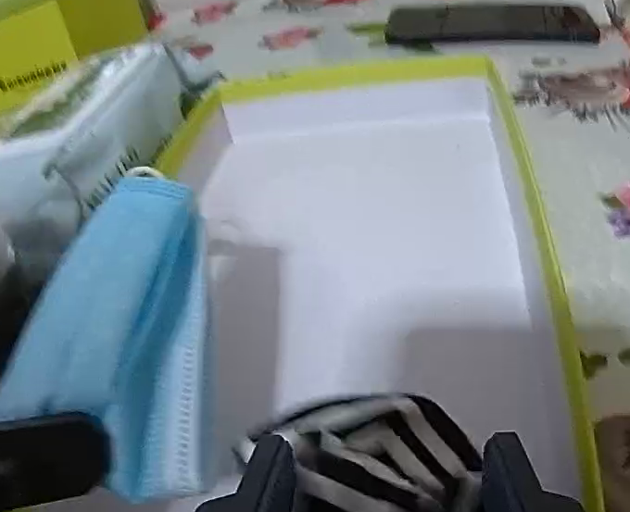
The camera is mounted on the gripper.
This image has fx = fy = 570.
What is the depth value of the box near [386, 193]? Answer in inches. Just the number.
9.9

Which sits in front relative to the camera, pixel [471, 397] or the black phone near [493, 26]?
pixel [471, 397]

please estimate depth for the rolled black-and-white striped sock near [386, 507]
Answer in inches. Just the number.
4.4

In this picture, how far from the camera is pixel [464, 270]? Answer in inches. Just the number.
8.1

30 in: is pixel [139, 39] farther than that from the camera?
no

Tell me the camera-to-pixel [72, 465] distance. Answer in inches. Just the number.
4.3

